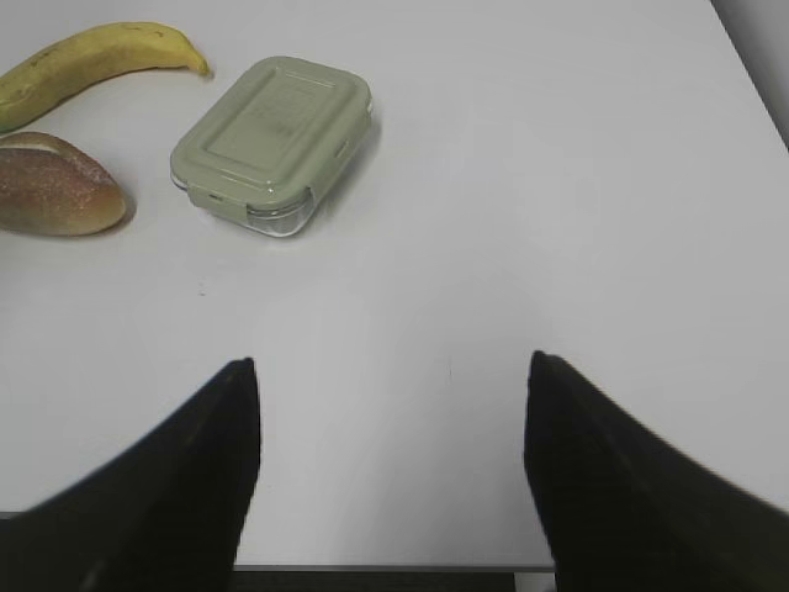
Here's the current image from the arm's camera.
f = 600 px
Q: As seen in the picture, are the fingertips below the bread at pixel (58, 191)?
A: yes
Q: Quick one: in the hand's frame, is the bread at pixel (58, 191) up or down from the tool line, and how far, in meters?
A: down 0.044 m
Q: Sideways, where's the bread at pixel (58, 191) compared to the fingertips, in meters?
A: left 0.214 m
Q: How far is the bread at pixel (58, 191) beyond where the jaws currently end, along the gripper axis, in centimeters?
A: 29.5 cm
